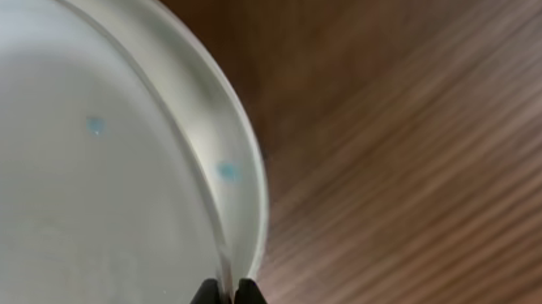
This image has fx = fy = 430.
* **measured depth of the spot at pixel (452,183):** 16.8 centimetres
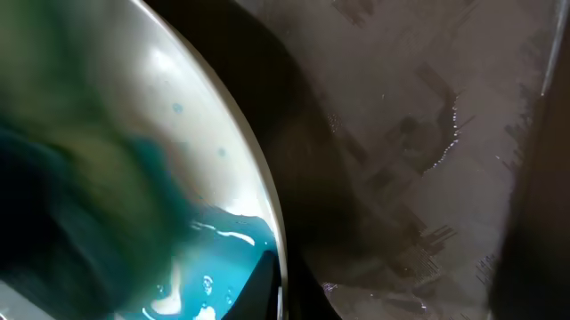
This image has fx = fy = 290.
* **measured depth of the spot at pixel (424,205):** 7.7 centimetres
